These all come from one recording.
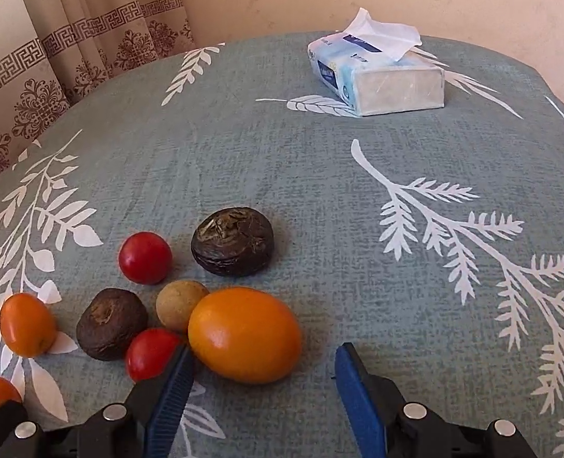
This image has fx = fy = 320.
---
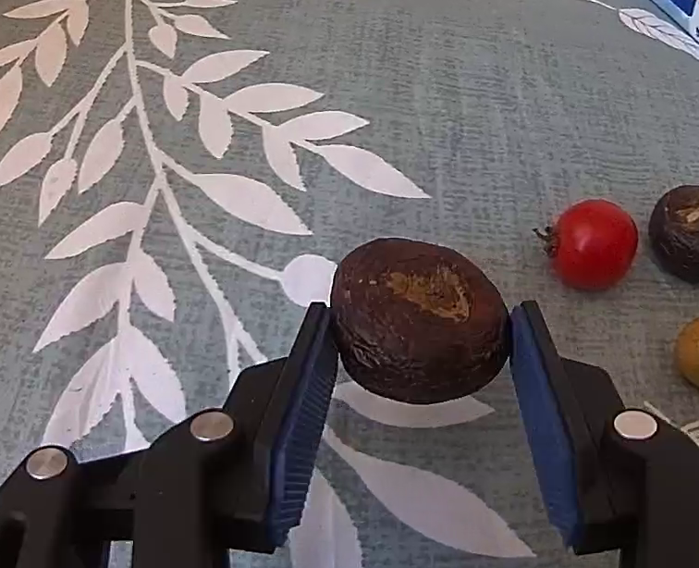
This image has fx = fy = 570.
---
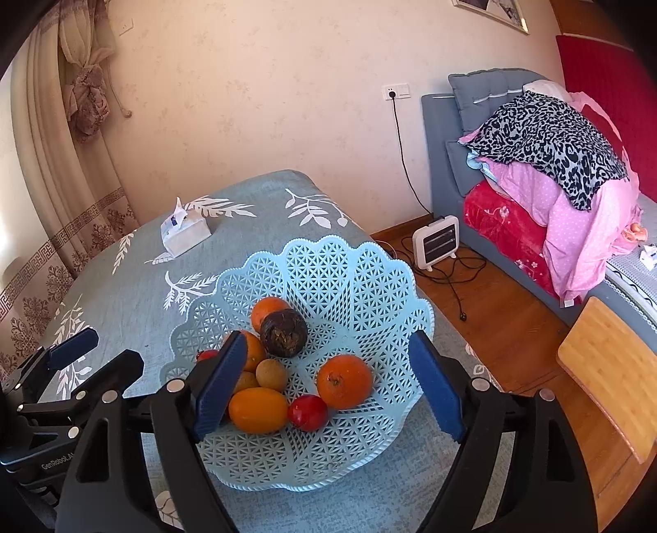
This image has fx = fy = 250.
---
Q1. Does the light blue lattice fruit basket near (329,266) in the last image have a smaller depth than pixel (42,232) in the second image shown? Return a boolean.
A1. false

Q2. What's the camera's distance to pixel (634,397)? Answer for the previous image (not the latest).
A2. 15 cm

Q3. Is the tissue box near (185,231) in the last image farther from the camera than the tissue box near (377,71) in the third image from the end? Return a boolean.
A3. true

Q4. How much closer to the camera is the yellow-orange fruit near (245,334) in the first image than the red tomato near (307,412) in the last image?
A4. 4 cm

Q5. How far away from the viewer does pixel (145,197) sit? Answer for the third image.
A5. 101 cm

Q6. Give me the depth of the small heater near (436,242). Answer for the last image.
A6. 123 cm

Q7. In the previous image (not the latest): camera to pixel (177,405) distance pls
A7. 14 cm

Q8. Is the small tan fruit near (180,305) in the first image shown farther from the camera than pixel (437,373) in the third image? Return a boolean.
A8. true

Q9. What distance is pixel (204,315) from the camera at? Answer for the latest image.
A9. 22 cm

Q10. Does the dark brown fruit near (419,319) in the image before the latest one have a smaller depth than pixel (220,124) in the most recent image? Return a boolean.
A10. true

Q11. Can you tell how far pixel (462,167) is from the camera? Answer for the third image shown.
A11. 116 cm

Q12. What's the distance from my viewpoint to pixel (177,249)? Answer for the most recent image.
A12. 42 cm

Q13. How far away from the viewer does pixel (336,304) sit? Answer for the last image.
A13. 23 cm

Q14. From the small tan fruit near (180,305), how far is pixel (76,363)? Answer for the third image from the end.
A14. 8 cm

